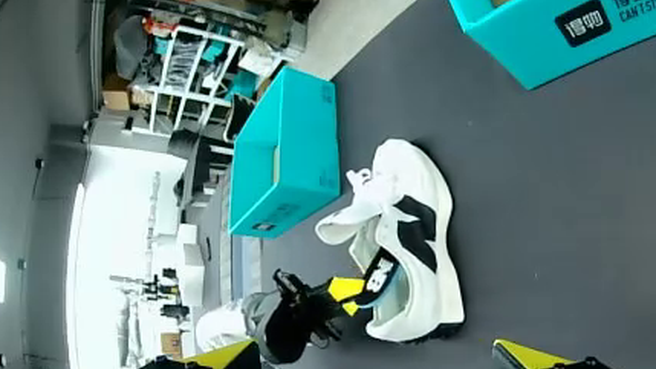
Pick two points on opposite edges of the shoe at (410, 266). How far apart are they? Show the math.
Real span ~ 25.5 cm
Endpoints: (362, 170), (445, 334)
Span in the image = sqrt((445 - 362)**2 + (334 - 170)**2) = 184 px
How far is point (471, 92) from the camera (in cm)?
41.5
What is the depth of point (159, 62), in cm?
271.5
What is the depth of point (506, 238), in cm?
36.2
